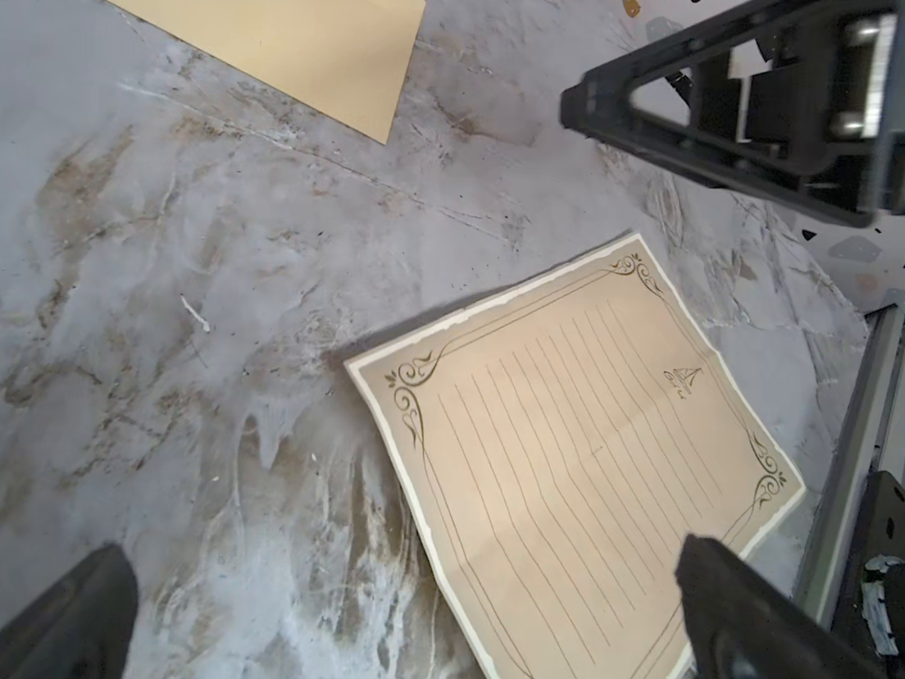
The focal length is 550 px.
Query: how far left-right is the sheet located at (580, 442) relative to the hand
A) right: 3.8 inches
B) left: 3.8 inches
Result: A) right: 3.8 inches
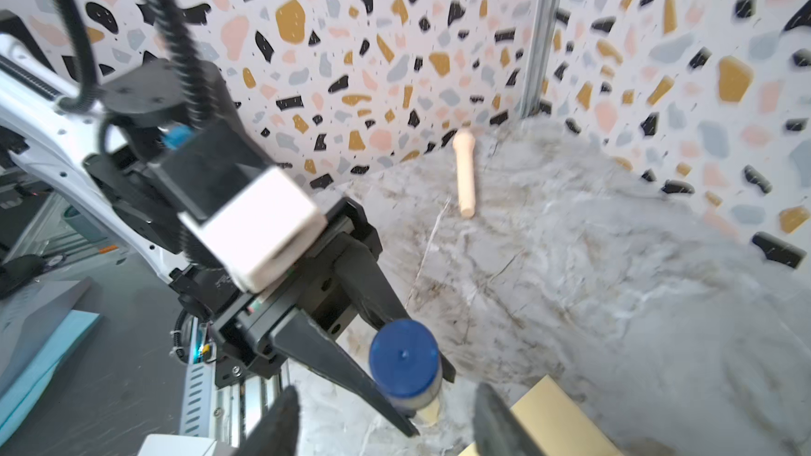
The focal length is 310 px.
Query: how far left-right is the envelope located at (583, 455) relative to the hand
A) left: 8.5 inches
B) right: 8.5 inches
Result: B) right: 8.5 inches
